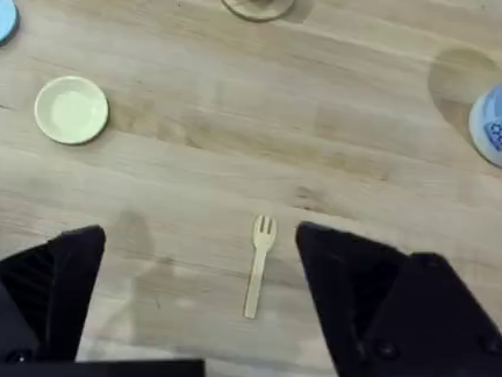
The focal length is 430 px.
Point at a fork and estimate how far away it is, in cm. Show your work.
Pixel: (258, 279)
Endpoints: (249, 318), (266, 216)
Span in the image = sqrt((266 - 249)^2 + (318 - 216)^2) = 103 px
Physical span: about 11.4 cm
Depth = focal length * physical span / span in the image = 430 * 11.4 / 103 = 47.6 cm
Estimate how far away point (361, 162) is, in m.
0.51
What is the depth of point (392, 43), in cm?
54.9
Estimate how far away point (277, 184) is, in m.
0.49
